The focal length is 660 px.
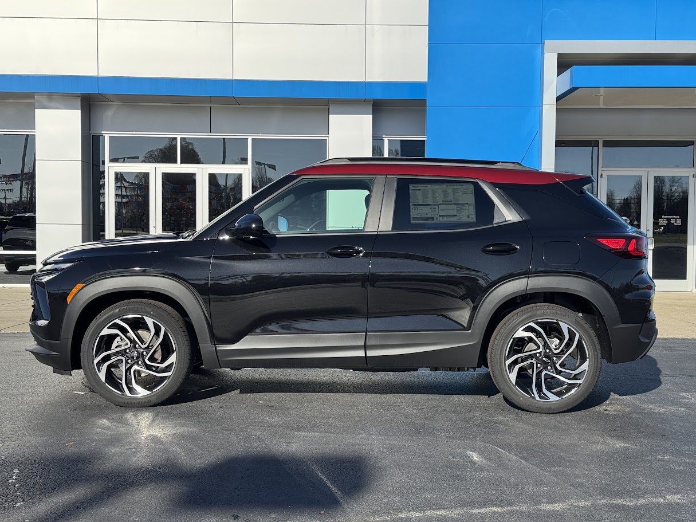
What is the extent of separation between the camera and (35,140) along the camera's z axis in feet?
43.3

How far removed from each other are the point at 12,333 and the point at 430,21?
881 centimetres

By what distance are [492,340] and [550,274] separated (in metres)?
0.62

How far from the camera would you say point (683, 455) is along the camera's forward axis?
3982 millimetres

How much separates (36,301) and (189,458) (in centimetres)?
190

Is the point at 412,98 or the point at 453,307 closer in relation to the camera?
the point at 453,307

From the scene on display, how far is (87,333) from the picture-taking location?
15.6ft

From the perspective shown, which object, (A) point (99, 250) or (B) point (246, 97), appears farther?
(B) point (246, 97)

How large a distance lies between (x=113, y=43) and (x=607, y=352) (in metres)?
11.1

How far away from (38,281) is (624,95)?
10498 mm

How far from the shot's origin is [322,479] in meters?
3.55

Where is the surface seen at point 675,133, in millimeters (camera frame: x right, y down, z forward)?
(6782, -2637, 13781)

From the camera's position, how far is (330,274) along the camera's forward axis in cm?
464

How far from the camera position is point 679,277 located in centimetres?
1423

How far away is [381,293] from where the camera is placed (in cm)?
464

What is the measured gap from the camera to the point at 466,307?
4676 mm

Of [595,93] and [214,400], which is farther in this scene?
[595,93]

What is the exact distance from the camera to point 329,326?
4.65 m

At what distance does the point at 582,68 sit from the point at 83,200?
9580 millimetres

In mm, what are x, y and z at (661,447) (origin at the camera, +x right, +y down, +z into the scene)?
(1950, 1157, 4129)

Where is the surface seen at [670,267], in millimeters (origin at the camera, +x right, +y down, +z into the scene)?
(6877, 134, 14172)
